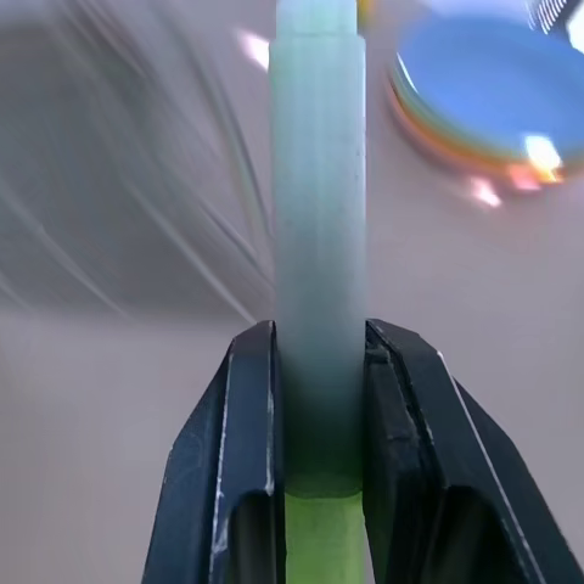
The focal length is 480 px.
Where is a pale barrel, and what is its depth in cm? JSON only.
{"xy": [316, 242], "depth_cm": 7.5}
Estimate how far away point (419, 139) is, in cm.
42.3
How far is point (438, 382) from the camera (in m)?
0.070
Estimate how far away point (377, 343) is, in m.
0.083
